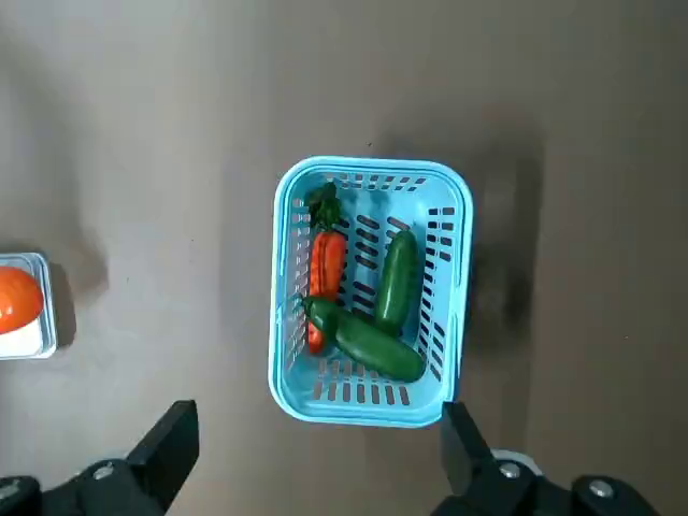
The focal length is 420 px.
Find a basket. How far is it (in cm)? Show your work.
Pixel: (284, 364)
Edge pixels: (362, 425), (376, 160)
Span in pixels = √((376 - 362)² + (425 - 160)²) = 265 px
Physical span ≈ 26.9 cm
Distance from the camera = focal length · physical span / span in pixels = 420 · 26.9 / 265 = 42.6 cm
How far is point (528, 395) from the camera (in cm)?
59.0
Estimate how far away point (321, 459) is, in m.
0.607
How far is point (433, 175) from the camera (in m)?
0.416
